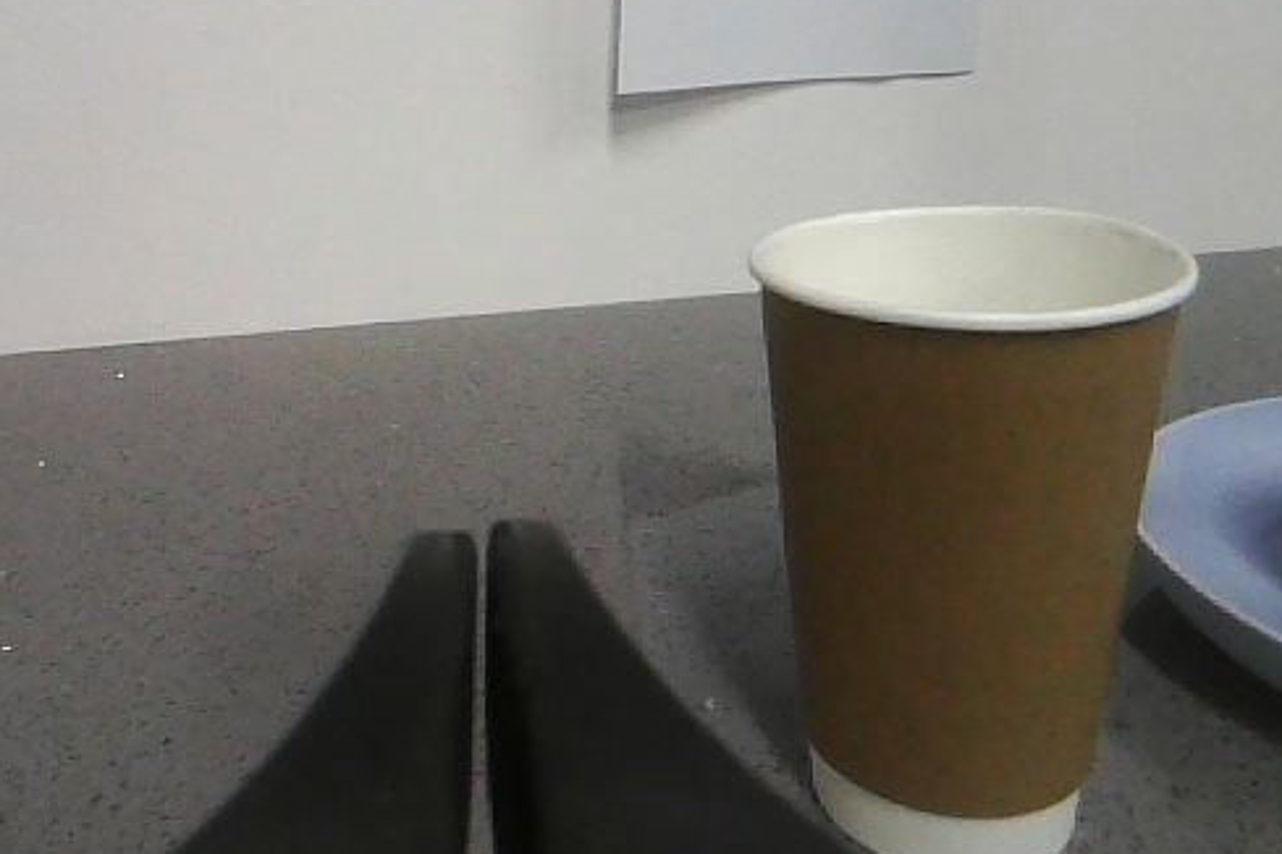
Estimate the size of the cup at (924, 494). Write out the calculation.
Physical size: about 14.8 cm
Opposite edges: (851, 833), (986, 208)
Size in the image = sqrt((986 - 851)^2 + (833 - 208)^2) = 639 px
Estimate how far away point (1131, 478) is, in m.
0.25
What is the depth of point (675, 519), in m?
0.44
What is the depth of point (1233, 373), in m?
0.56
